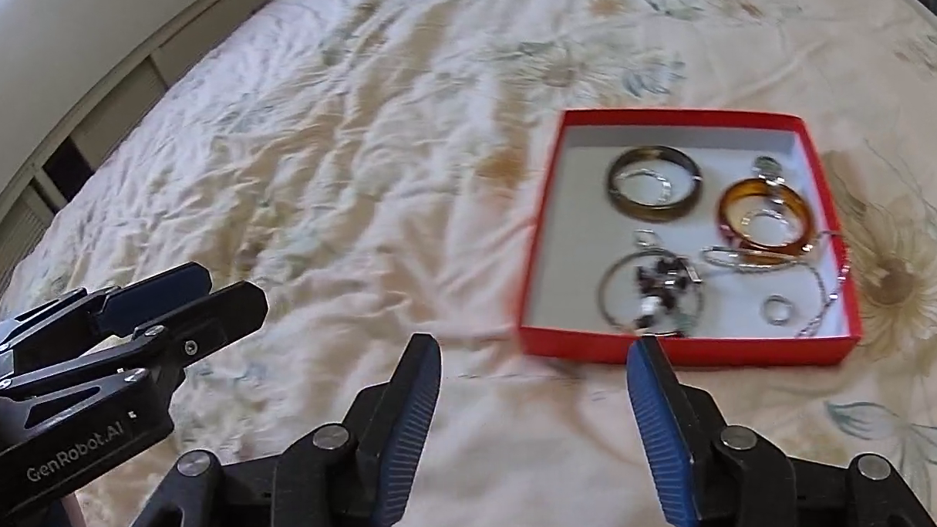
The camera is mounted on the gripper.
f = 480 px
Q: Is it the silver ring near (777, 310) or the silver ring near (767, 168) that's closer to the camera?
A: silver ring near (777, 310)
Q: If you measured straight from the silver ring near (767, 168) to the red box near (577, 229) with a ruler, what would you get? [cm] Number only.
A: 16.4
